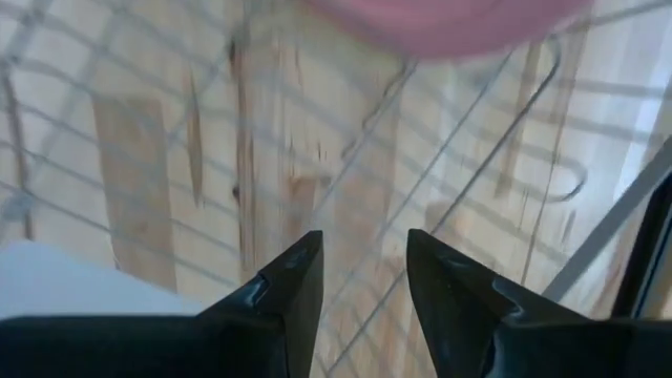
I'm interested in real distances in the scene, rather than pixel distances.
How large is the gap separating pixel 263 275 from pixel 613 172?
1.332ft

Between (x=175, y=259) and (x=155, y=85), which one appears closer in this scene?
(x=155, y=85)

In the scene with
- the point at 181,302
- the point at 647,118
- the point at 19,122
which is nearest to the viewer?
the point at 19,122

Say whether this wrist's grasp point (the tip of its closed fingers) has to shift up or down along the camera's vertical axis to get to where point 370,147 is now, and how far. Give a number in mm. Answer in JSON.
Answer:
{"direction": "up", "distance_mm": 52}

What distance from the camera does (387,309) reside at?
0.329m

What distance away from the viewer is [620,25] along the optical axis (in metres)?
0.297

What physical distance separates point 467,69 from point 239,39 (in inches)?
7.14

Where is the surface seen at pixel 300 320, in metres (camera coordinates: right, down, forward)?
(-0.007, 0.027, 0.070)

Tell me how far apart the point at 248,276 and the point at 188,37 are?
0.189m

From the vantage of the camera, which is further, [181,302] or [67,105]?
[181,302]

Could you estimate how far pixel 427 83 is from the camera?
0.274 meters

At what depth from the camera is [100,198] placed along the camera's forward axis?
24.4 centimetres

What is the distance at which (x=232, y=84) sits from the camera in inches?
9.57

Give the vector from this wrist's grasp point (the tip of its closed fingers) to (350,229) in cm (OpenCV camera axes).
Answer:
(0.3, 1.7, 18.6)

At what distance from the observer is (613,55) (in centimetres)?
30.4

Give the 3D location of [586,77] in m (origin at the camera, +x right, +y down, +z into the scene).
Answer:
(0.228, -0.101, 0.304)

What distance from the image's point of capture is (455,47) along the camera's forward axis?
271 mm

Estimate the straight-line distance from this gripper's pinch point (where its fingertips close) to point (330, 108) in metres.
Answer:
0.174

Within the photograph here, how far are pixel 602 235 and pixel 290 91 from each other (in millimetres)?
363

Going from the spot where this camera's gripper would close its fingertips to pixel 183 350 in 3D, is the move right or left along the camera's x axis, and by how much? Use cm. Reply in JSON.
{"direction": "left", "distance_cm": 2.6}

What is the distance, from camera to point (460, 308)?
7.4 cm

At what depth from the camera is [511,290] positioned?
0.064 m

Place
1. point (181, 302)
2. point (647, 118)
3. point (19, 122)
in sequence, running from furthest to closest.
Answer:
point (647, 118)
point (181, 302)
point (19, 122)

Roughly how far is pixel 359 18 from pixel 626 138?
295 mm

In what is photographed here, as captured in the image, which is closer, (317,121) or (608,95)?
(317,121)

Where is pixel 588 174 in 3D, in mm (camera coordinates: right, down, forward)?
(254, -14, 336)

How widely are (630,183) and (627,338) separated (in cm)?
42.2
